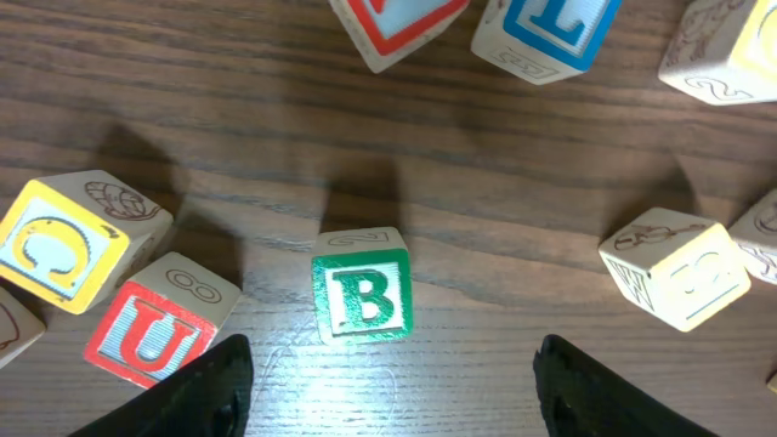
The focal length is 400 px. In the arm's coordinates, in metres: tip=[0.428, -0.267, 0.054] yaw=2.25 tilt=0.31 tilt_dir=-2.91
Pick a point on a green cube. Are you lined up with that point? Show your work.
Green cube: at (362, 284)
Spot straight below the gripper: (376, 312)
Gap right in the picture ~ -0.004 m
Gap up in the picture ~ 0.010 m
Picture right, in the arm's axes = (cos(yaw), sin(yaw)) = (cos(2.25), sin(2.25)) = (-0.628, 0.778)
Picture up, in the arm's axes = (-sin(yaw), cos(yaw)) = (-0.778, -0.628)
Move = gap right * picture right + gap up * picture up = -0.004 * (-0.628, 0.778) + 0.010 * (-0.778, -0.628) = (-0.005, -0.009) m
New position = tip + move = (0.428, -0.267) + (-0.005, -0.009) = (0.423, -0.276) m
Distance to move = sqrt((-0.005)**2 + (-0.009)**2) = 0.010 m
Lined up (within 0.02 m)? 0.010 < 0.02, so yes
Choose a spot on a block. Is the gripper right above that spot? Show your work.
Block: at (670, 256)
Spot straight below the gripper: (376, 312)
Gap right in the picture ~ 0.099 m
Gap up in the picture ~ 0.016 m
Picture right, in the arm's axes = (cos(yaw), sin(yaw)) = (cos(2.25), sin(2.25)) = (-0.628, 0.778)
Picture up, in the arm's axes = (-sin(yaw), cos(yaw)) = (-0.778, -0.628)
Move = gap right * picture right + gap up * picture up = 0.099 * (-0.628, 0.778) + 0.016 * (-0.778, -0.628) = (-0.075, 0.067) m
New position = tip + move = (0.428, -0.267) + (-0.075, 0.067) = (0.353, -0.200) m
Distance to move = sqrt((-0.075)**2 + 0.067**2) = 0.101 m
Lined up (within 0.02 m)? 0.101 >= 0.02, so no
